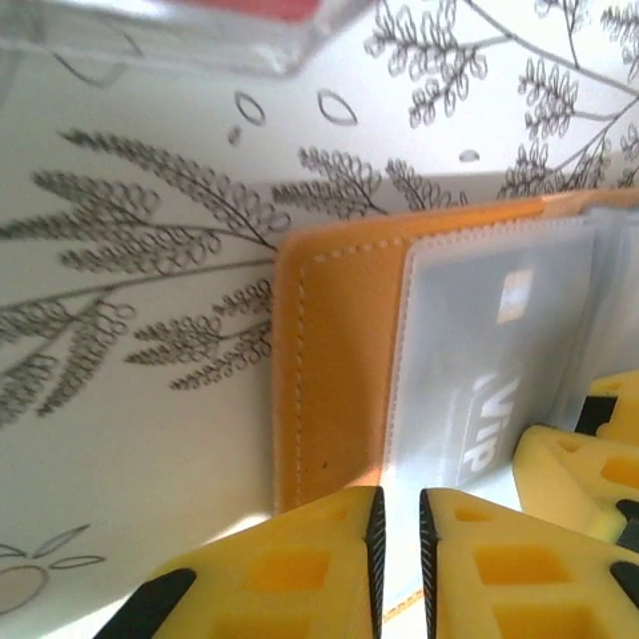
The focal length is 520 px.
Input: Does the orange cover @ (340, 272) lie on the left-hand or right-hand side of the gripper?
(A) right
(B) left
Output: (B)
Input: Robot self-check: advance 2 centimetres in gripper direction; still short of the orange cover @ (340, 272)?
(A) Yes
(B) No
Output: (B)
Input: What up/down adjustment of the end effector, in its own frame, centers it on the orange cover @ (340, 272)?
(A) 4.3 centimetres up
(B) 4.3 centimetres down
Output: (A)
